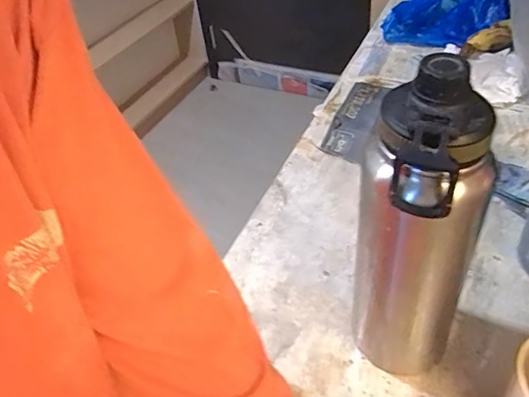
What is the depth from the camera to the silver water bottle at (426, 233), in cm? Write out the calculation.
Edges: (463, 57), (370, 362)
True span parallel to the image plane ≈ 23.7 cm
Apparent span = √((463 - 370)² + (362 - 57)²) = 319 px
Focal length ≈ 470 px
Distance from the camera = focal length × true span / apparent span = 470 × 23.7 / 319 = 34.9 cm
